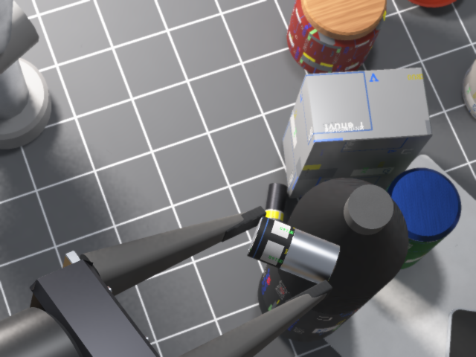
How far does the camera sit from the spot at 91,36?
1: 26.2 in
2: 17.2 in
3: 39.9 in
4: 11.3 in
3: 39.9 in
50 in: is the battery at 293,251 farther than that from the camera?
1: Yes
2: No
2: No
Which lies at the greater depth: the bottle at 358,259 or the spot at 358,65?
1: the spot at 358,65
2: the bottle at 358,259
1: the spot at 358,65
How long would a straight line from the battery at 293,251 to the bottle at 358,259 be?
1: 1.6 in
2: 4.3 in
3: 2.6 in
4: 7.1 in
2: 4.3 in
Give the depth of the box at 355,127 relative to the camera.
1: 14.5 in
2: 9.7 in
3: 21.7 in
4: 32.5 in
4: 32.5 in
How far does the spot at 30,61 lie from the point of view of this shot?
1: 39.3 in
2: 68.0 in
1: 39.3 in
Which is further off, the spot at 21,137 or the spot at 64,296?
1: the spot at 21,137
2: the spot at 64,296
1: the spot at 21,137
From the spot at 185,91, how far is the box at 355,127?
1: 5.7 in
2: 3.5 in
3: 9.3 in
3: 9.3 in
